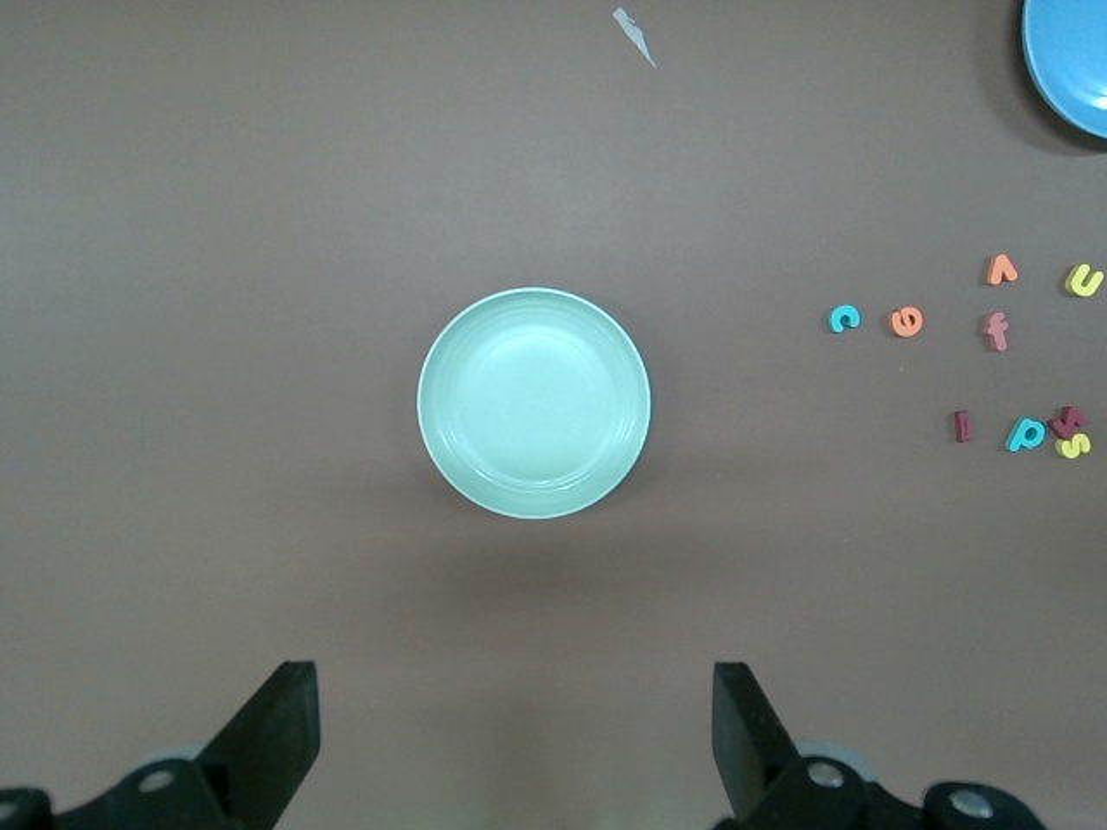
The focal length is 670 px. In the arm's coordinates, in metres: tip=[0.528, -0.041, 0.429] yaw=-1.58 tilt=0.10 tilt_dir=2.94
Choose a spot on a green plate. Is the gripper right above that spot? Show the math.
Green plate: pixel (531, 381)
Where the gripper would land: (556, 401)
Offset right in the picture ≈ -0.021 m
Offset up in the picture ≈ 0.018 m
Picture right, in the arm's axes = (cos(yaw), sin(yaw)) = (cos(-1.58), sin(-1.58)) = (-0.009, -1.000)
Picture up, in the arm's axes = (-sin(yaw), cos(yaw)) = (1.000, -0.009)
Move = offset right * picture right + offset up * picture up = -0.021 * (-0.009, -1.000) + 0.018 * (1.000, -0.009) = (0.018, 0.021) m
New position = tip + move = (0.528, -0.041) + (0.018, 0.021) = (0.546, -0.020) m
Length of the move = sqrt(0.018^2 + 0.021^2) = 0.028 m
Lined up (within 0.02 m)? 0.028 >= 0.02, so no
